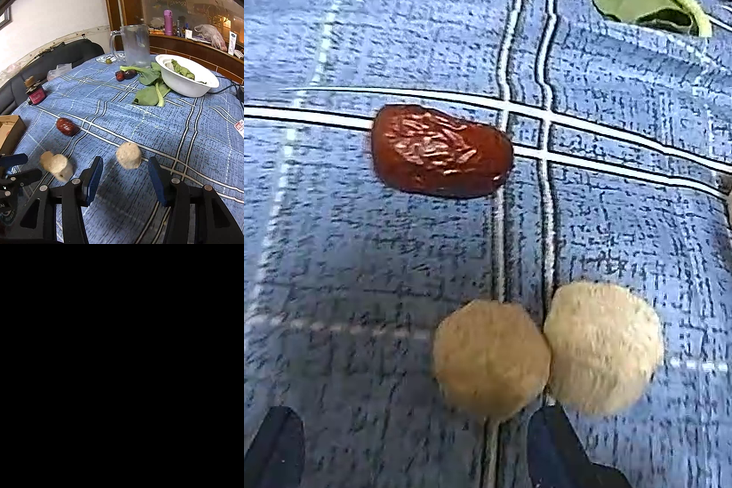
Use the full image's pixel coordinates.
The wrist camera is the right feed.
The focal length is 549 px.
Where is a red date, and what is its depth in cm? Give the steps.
Position in the image: (440, 150)
Edge pixels: (371, 139), (510, 172)
Apparent span = √((510 − 371)² + (172 − 139)²) = 143 px
Physical span ≈ 4.2 cm
Distance = focal length × physical span ÷ apparent span = 549 × 4.2 ÷ 143 = 16.1 cm
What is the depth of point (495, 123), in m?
0.18
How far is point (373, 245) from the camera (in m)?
0.16
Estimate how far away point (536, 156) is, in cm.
17.9
